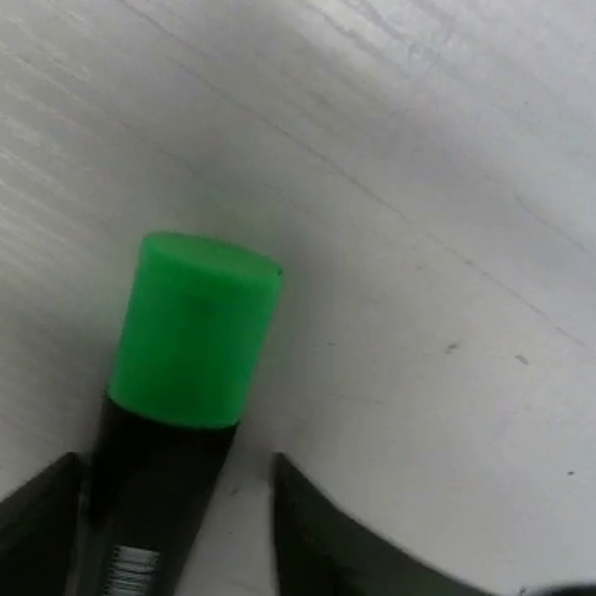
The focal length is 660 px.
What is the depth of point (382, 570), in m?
0.083
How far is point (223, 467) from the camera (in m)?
0.149
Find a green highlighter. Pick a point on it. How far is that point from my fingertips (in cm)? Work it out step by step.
Where the fingertips would meet: pixel (173, 468), depth: about 14.9 cm
Green highlighter: pixel (206, 293), depth: about 11.3 cm
Ahead = object depth - fingertip depth = 11.3 - 14.9 = -3.6 cm
Right of the fingertips: about 0.7 cm
Down from the fingertips: about -3.4 cm
Distance = sqrt(ahead^2 + right^2 + down^2) = sqrt((-3.6)^2 + 0.7^2 + (-3.4)^2) = 5.0 cm
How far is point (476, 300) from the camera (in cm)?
12.8
